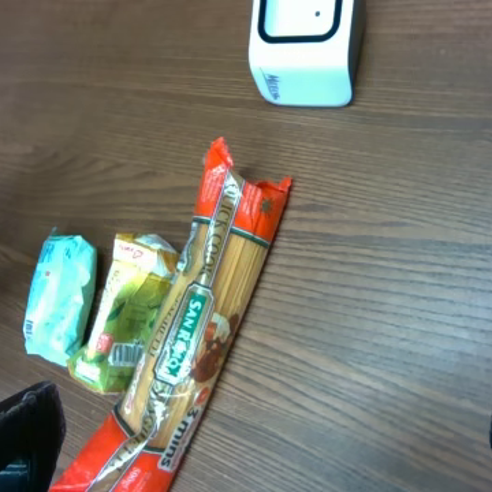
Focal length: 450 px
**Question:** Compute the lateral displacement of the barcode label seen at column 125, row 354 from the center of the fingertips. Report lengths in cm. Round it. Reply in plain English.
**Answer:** The left/right gap between the gripper fingers and the barcode label seen at column 125, row 354 measures 13 cm to the left.

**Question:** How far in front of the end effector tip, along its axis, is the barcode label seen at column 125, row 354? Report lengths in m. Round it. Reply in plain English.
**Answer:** The forward offset of the barcode label seen at column 125, row 354 from the gripper's fingertips along the tool axis is 0.23 m.

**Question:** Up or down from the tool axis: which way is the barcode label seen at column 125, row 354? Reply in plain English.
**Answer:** In the gripper's frame, the vertical direction toward the barcode label seen at column 125, row 354 is down.

